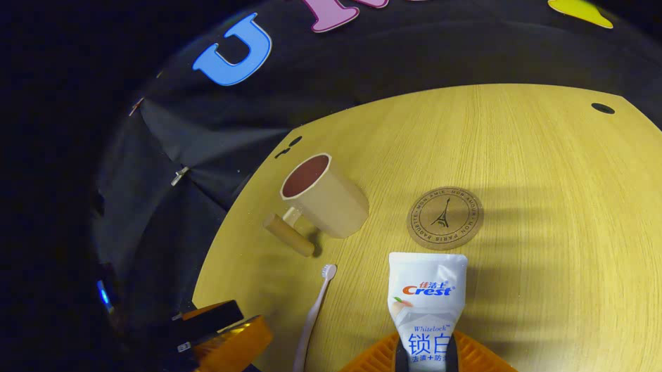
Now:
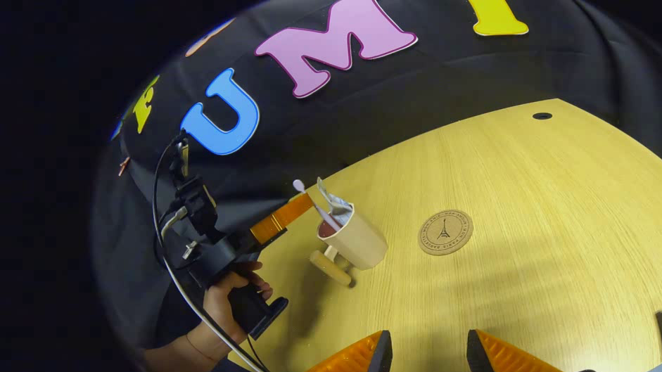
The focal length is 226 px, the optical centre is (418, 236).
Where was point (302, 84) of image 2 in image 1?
[325, 19]
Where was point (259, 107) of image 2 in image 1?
[272, 41]
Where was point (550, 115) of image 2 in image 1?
[612, 111]
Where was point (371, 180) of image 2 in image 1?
[379, 127]
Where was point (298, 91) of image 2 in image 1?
[318, 26]
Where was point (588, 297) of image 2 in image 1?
[583, 363]
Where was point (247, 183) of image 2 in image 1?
[246, 113]
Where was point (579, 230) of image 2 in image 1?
[611, 272]
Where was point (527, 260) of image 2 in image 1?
[535, 293]
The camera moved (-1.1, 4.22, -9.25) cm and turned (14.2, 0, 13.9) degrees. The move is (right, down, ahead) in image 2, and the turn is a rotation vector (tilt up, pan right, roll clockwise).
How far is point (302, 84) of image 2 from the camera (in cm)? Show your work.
In image 1: (325, 19)
Lens distortion: too large to triangulate
Depth by eye ≈ 41.5 cm
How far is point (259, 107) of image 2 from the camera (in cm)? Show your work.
In image 1: (272, 41)
Lens distortion: too large to triangulate
Depth by eye ≈ 42.8 cm
